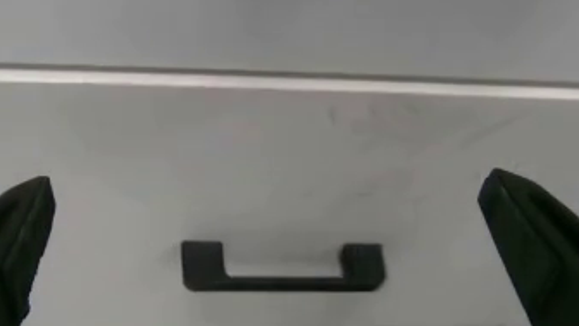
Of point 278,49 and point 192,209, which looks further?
point 192,209

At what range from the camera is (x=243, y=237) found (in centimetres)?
28.5

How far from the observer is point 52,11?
0.574 ft

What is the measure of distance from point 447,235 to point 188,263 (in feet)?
0.45

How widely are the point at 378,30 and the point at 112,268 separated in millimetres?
186

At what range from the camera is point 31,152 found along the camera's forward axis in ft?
0.72

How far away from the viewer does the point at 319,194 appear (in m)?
0.27

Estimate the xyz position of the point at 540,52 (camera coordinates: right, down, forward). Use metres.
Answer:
(0.089, -0.039, 0.219)

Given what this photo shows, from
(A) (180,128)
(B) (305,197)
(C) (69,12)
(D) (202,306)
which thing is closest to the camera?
(C) (69,12)

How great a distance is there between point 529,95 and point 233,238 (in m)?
0.15

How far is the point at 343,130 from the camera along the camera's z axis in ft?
0.77

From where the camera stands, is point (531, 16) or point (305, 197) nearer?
point (531, 16)

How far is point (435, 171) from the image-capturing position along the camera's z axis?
265 millimetres

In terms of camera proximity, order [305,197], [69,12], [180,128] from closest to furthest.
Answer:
[69,12]
[180,128]
[305,197]

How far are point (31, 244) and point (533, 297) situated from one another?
0.10 metres

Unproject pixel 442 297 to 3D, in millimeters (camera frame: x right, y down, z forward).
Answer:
(97, 88, 369)

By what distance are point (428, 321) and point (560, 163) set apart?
173mm

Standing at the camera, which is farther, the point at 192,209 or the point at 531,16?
the point at 192,209

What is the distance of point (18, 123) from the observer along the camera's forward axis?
0.21m

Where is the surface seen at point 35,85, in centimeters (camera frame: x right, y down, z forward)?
(-8.9, -2.7, 19.4)

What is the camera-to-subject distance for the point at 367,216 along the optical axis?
0.937 ft

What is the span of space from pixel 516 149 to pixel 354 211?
2.99 inches

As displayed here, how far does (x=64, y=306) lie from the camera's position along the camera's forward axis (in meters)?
0.32
